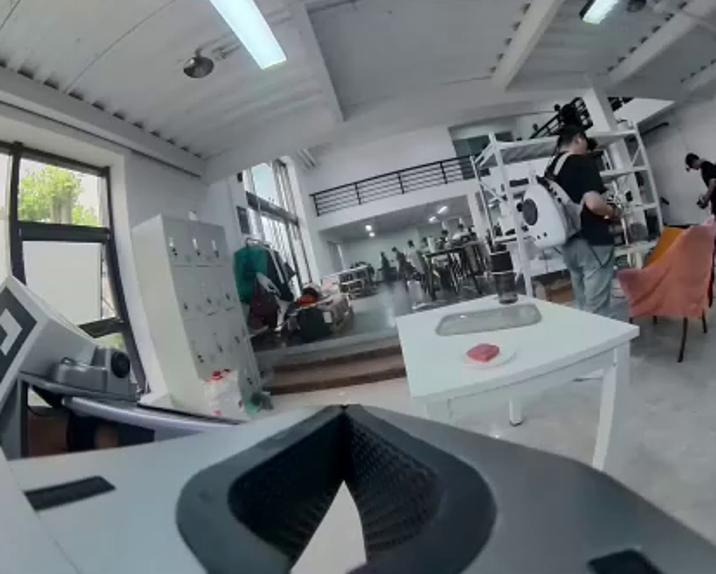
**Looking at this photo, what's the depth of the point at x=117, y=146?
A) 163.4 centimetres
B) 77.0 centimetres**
A

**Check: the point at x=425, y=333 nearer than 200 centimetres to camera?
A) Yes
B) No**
A

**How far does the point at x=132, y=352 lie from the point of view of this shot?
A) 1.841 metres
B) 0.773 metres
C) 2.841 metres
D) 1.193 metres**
A

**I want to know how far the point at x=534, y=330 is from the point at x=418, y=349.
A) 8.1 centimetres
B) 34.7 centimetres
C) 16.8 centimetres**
B

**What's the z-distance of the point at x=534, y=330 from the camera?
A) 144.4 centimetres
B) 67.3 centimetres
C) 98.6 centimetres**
B

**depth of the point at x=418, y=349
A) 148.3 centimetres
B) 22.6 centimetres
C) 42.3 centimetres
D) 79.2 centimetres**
D

